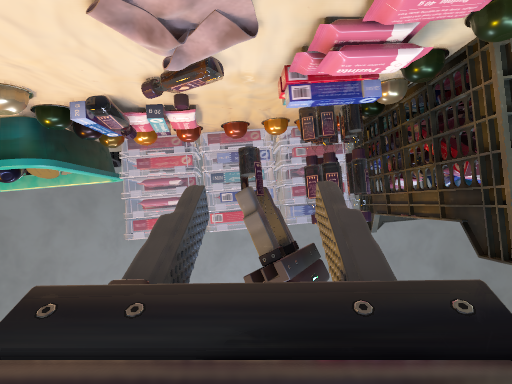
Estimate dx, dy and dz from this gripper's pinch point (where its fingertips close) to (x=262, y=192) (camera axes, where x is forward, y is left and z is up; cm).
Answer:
(20.1, -0.5, 0.4)

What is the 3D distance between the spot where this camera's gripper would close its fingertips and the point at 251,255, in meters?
1.55

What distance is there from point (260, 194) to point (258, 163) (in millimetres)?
36

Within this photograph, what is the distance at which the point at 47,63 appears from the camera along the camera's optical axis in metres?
0.31

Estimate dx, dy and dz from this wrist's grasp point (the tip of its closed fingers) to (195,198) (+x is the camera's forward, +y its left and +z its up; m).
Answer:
(-0.016, 0.031, 0.001)

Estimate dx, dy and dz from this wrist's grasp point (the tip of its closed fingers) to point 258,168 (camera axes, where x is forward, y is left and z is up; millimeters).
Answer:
(198, 0, 31)

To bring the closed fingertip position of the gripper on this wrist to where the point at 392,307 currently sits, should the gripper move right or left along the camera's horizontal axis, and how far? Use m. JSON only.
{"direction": "right", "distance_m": 0.027}

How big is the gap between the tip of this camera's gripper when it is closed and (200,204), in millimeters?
33

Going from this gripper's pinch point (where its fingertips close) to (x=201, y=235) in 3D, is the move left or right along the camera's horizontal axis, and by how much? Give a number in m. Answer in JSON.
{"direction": "left", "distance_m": 0.028}

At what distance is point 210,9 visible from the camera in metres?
0.24

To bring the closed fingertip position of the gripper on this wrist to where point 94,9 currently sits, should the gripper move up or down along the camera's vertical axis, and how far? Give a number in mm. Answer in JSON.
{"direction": "up", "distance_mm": 133}

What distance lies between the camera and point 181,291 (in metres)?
0.07

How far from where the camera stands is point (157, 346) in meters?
0.06

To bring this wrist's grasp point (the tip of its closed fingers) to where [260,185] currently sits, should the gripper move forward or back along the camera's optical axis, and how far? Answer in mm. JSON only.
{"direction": "forward", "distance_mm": 198}

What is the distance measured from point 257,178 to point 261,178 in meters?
0.01

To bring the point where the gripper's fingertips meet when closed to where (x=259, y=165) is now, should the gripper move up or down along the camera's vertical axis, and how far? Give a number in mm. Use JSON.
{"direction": "up", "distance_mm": 35}

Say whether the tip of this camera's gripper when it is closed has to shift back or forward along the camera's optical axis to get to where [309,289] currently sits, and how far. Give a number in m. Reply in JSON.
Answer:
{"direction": "back", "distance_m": 0.090}

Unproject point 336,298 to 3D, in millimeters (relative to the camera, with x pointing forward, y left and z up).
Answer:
(70, -18, -24)

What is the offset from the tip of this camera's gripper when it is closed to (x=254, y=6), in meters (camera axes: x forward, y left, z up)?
(0.084, 0.004, 0.151)
